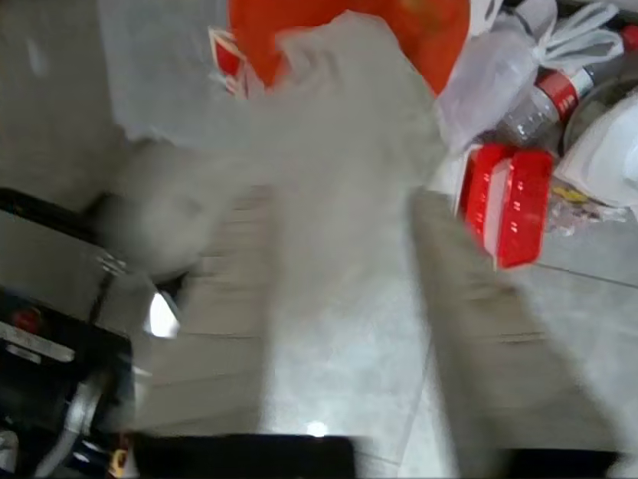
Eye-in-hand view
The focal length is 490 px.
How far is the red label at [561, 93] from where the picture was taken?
0.67m

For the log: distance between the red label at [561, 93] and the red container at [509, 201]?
0.16m

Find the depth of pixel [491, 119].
0.68m

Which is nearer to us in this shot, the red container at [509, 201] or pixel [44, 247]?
pixel [44, 247]

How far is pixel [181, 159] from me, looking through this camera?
0.78m

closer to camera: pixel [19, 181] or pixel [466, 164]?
pixel [466, 164]

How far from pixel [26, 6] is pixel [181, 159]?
0.33m

